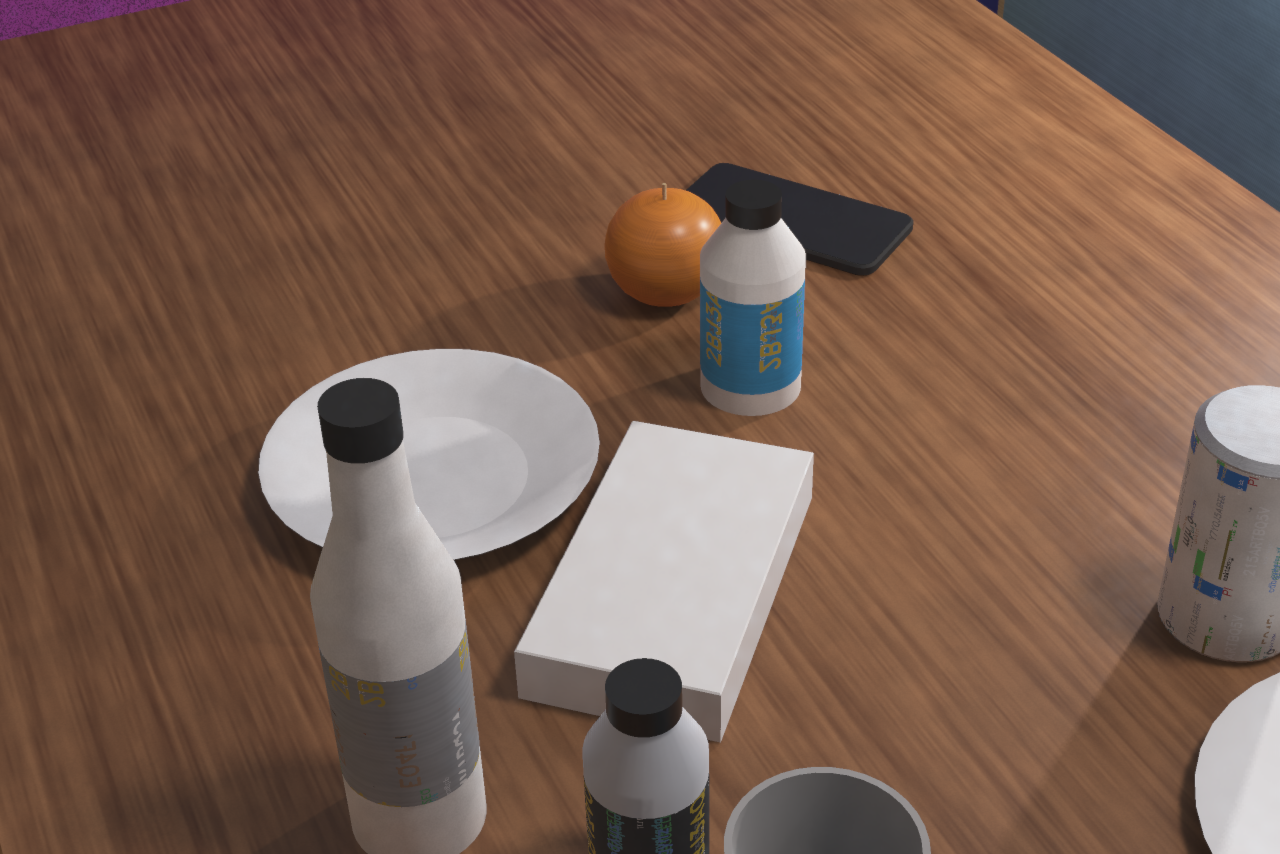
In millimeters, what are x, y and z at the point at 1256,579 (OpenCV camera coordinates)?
(282, 70, 852)

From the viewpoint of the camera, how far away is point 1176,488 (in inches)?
39.05

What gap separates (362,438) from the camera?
2.227 ft

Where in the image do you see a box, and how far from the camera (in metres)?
(669,571), 0.903 metres

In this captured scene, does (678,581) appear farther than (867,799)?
Yes

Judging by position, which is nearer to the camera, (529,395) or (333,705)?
(333,705)

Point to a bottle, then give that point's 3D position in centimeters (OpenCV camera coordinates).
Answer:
(393, 640), at (-9.5, 8.3, 72.2)

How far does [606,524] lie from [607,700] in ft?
0.712

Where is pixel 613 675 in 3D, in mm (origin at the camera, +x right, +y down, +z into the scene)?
(-10, 97, 729)

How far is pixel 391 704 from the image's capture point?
29.27 inches

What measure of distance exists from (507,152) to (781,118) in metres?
0.195

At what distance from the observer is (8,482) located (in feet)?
3.344

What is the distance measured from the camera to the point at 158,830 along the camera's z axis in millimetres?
826

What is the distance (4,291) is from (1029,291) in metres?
0.636

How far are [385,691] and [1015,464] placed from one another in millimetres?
417

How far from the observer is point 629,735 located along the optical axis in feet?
2.366

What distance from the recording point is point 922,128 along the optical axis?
130.0cm

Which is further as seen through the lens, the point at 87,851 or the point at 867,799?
the point at 87,851

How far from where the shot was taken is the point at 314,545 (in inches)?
38.30
